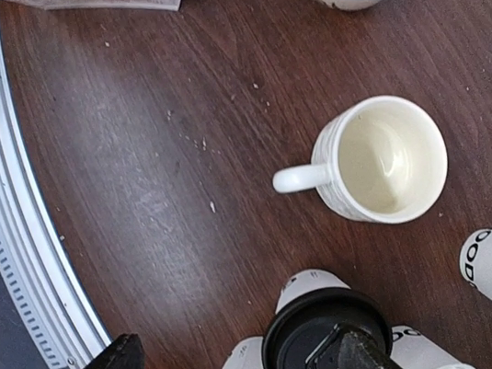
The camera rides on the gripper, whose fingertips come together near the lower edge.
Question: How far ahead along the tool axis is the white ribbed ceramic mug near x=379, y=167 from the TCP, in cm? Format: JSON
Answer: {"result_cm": 19.8}

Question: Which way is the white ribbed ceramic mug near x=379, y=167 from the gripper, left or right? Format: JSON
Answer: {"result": "right"}

